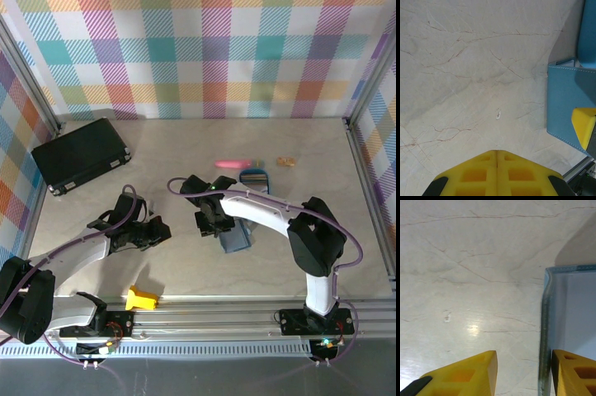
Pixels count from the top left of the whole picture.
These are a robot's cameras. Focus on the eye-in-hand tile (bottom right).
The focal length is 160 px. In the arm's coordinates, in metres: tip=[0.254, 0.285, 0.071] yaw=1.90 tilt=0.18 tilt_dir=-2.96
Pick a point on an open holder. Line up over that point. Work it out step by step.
Open holder: pixel (593, 314)
Where the gripper would land: (521, 318)
Error right in the picture ~ 0.065 m
Error up in the picture ~ 0.004 m
Picture right, in the arm's axes = (cos(yaw), sin(yaw)) = (cos(1.90), sin(1.90)) = (-0.323, 0.946)
Picture up, in the arm's axes = (-sin(yaw), cos(yaw)) = (-0.946, -0.323)
Move = error right * picture right + error up * picture up = 0.065 * (-0.323, 0.946) + 0.004 * (-0.946, -0.323) = (-0.025, 0.060) m
Target = tip + move = (0.254, 0.285) + (-0.025, 0.060) = (0.229, 0.345) m
Length of the move = sqrt((-0.025)**2 + 0.060**2) = 0.065 m
Lined up before the move (within 0.02 m)? 0.065 >= 0.02, so no
